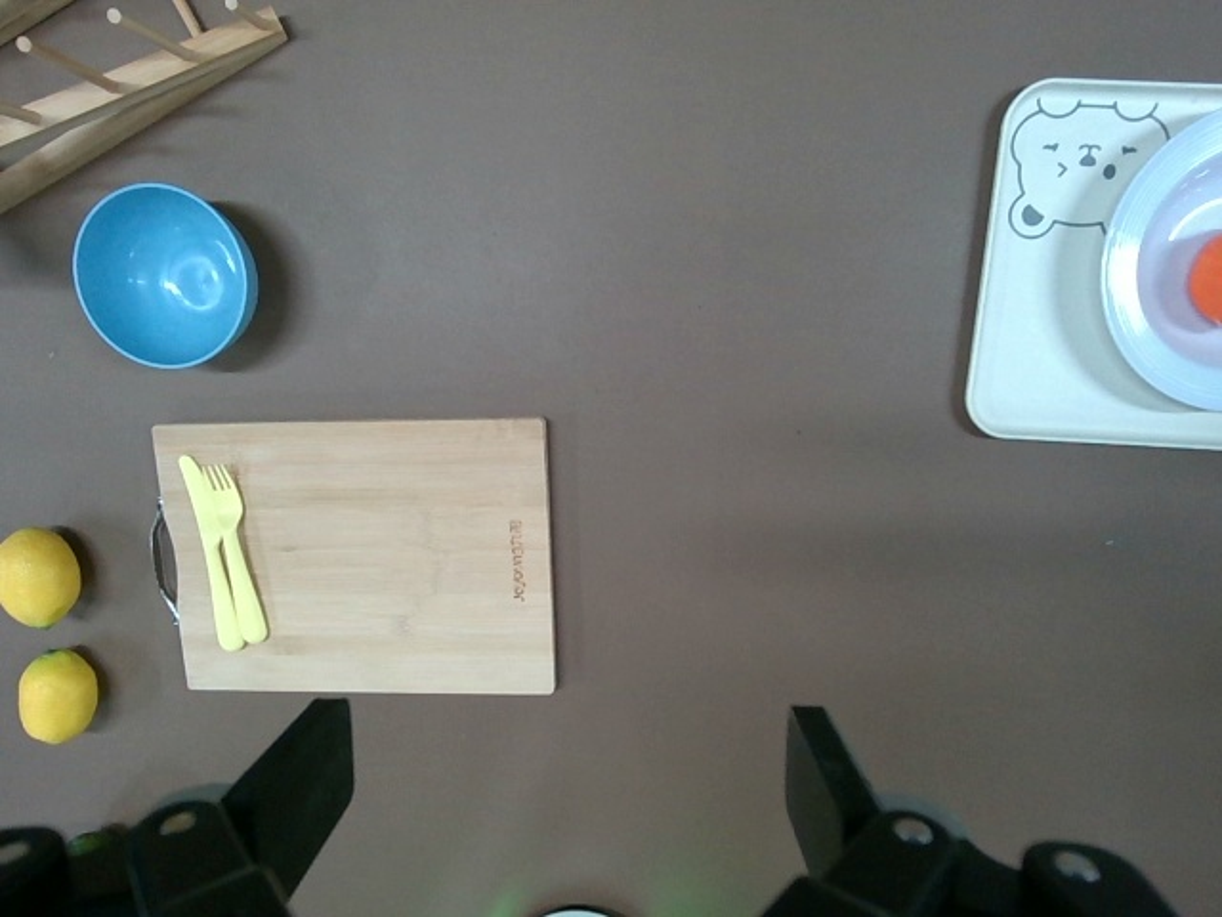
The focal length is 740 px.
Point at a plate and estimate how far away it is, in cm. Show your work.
Pixel: (1169, 211)
Opposite edges: (1161, 148), (1161, 390)
Apparent span = 390 − 148 = 242 px
Physical span ≈ 18.1 cm
Distance = focal length × physical span ÷ apparent span = 740 × 18.1 ÷ 242 = 55.3 cm
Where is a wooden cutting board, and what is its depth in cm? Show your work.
Pixel: (396, 535)
Opposite edges: (176, 560), (548, 555)
Apparent span = √((548 − 176)² + (560 − 555)²) = 372 px
Physical span ≈ 32.2 cm
Distance = focal length × physical span ÷ apparent span = 740 × 32.2 ÷ 372 = 64.1 cm
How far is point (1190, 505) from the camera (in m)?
0.596
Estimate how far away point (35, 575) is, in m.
0.603
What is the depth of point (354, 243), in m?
0.589
